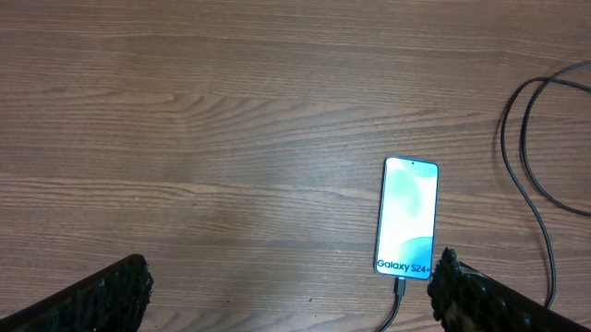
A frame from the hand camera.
How far is the phone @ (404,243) displaced sideways from the gripper fingers?
My estimate is 144mm to the right.
How far from the camera would you say the phone is?
I'd say 396mm.
